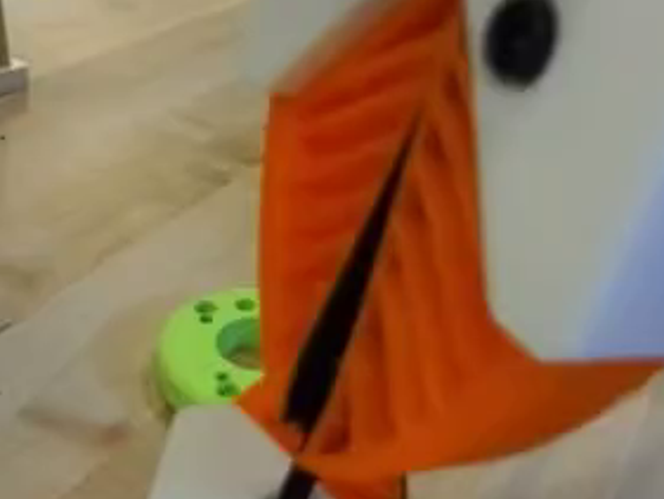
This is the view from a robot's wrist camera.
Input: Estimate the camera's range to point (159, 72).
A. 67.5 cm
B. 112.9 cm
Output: A
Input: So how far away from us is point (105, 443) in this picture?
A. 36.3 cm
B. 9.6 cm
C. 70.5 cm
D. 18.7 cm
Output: A
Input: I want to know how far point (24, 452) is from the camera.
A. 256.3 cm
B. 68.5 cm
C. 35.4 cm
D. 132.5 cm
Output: C
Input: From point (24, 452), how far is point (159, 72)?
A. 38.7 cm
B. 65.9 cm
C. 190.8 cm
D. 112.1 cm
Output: A
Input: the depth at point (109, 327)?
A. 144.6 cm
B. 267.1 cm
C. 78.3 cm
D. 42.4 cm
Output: D
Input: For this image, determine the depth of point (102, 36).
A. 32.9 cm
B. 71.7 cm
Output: B
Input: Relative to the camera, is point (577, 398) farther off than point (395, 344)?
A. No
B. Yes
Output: A
